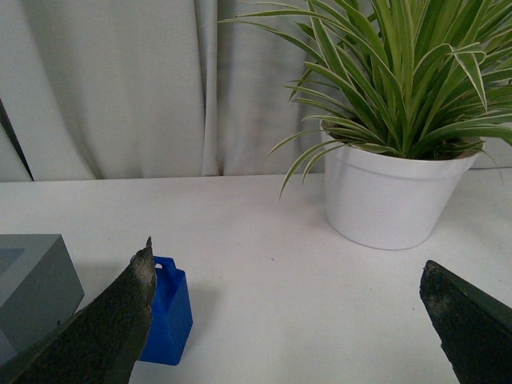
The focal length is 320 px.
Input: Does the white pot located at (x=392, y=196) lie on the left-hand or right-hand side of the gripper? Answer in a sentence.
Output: Aligning the TCP with the white pot requires a shift to the right.
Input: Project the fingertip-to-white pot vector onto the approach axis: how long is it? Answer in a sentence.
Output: The fingertips would come level with the white pot after a forward move of 223 mm.
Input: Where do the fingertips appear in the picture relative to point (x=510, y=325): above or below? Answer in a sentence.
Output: The fingertips appear above point (x=510, y=325) in the picture.
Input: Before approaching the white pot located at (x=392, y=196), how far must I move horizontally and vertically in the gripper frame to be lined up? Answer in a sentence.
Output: Aligning the claw with the white pot located at (x=392, y=196) in the end effector's frame takes 139 mm right and 103 mm down.
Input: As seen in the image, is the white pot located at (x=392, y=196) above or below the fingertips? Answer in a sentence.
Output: In the image, the white pot located at (x=392, y=196) is above the fingertips.
